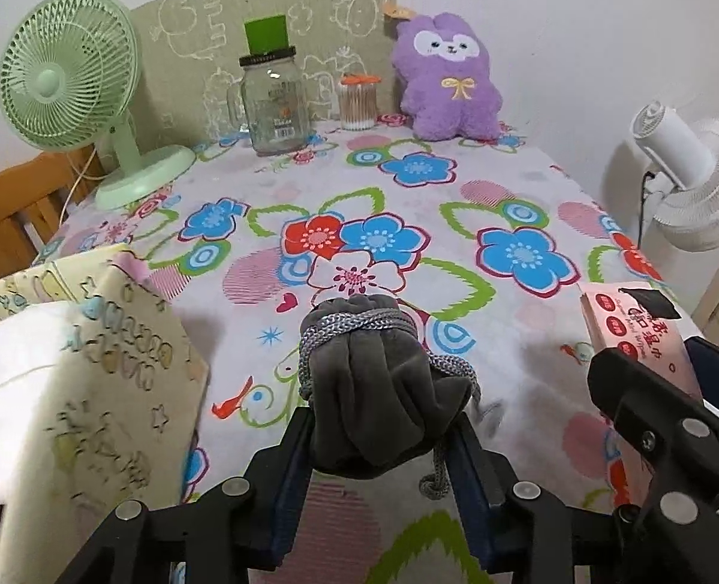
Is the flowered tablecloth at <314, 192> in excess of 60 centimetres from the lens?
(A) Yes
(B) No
(B) No

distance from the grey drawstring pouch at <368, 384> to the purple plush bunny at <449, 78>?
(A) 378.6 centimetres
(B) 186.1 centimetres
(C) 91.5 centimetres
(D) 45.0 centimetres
(D) 45.0 centimetres

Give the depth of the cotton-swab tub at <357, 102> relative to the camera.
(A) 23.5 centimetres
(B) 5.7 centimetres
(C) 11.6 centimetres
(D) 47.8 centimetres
(D) 47.8 centimetres

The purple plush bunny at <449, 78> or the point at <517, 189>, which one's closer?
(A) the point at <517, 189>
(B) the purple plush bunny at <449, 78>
(A) the point at <517, 189>

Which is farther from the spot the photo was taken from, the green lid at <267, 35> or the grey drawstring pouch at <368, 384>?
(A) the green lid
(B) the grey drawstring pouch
(A) the green lid

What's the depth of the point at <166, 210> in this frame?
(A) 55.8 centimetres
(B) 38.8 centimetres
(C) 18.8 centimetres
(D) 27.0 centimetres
(B) 38.8 centimetres

